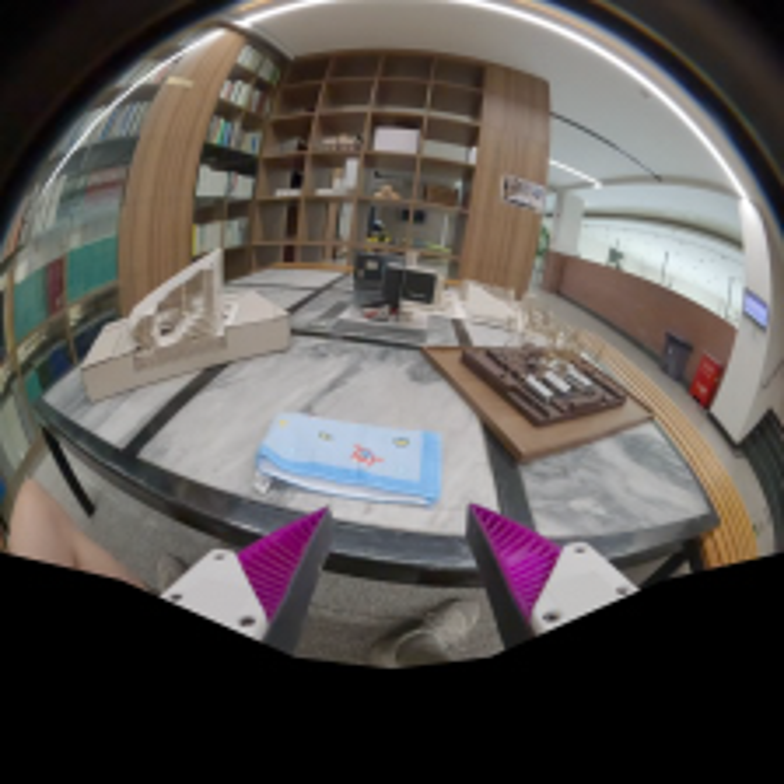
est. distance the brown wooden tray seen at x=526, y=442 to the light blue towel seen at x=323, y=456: 34.2 centimetres
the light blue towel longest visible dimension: 23.8 centimetres
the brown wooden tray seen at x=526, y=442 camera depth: 49.7 centimetres
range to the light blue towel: 39.9 centimetres
